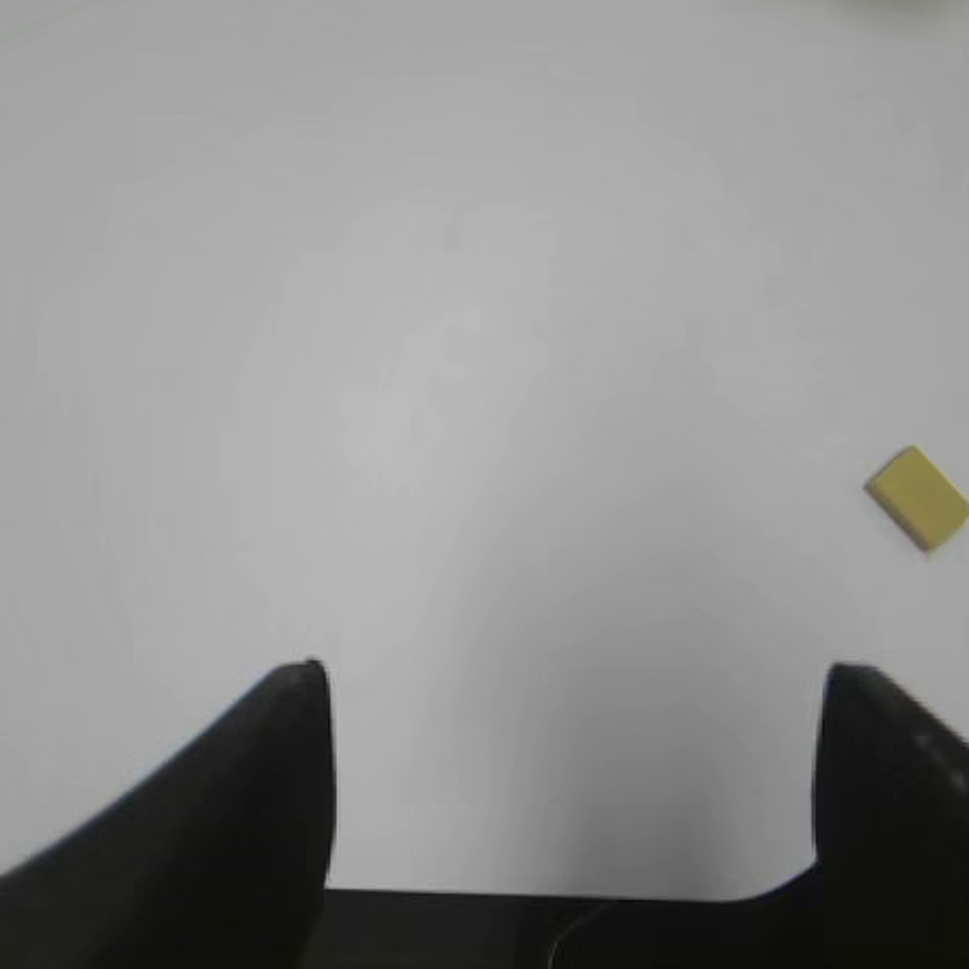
How wide is the eraser at pixel 909,484 from the gripper's point of view (millimeters)?
=> 23 mm
Estimate how far from the lens the eraser at pixel 909,484 is. I need it in millimeters.
=> 382 mm
What's your best estimate of how long the eraser at pixel 909,484 is (millimeters)?
=> 33 mm
